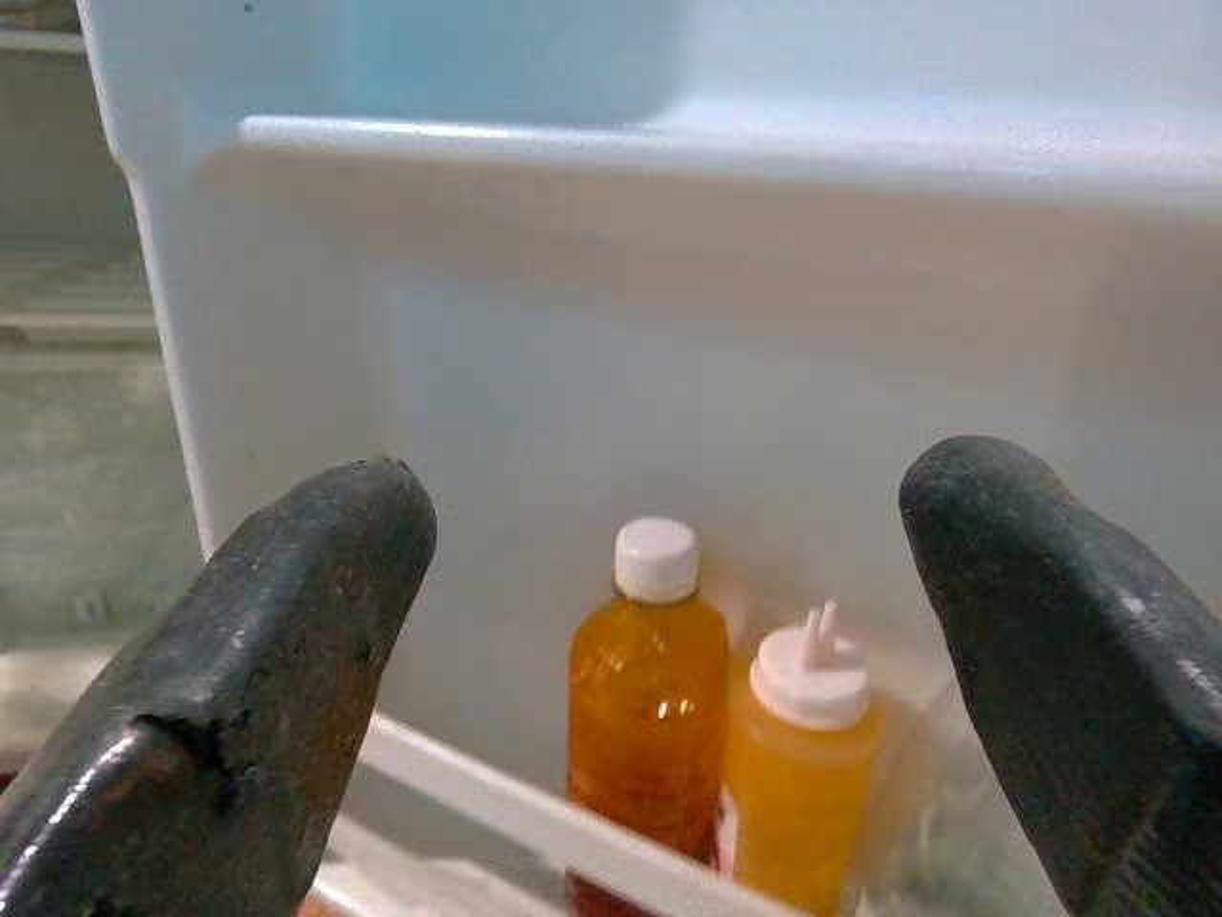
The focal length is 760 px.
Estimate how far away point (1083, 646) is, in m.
0.066
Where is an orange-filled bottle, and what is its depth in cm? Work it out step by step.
Location: (652, 654)
Edges: (569, 687), (726, 690)
Size in the image = √((726 − 569)² + (690 − 687)²) = 157 px
Physical size ≈ 5.4 cm
Distance = focal length × physical size ÷ size in the image = 760 × 5.4 ÷ 157 = 26.1 cm
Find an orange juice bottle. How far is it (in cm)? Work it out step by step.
Location: (804, 717)
Edges: (728, 748), (871, 764)
Size in the image = √((871 − 728)² + (764 − 748)²) = 144 px
Physical size ≈ 4.4 cm
Distance = focal length × physical size ÷ size in the image = 760 × 4.4 ÷ 144 = 23.2 cm
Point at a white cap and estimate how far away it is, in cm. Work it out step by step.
Location: (808, 673)
Edges: (785, 628), (834, 730)
Size in the image = √((834 − 785)² + (730 − 628)²) = 113 px
Physical size ≈ 3.4 cm
Distance = focal length × physical size ÷ size in the image = 760 × 3.4 ÷ 113 = 22.9 cm
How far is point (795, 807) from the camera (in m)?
0.240
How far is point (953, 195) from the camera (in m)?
0.146
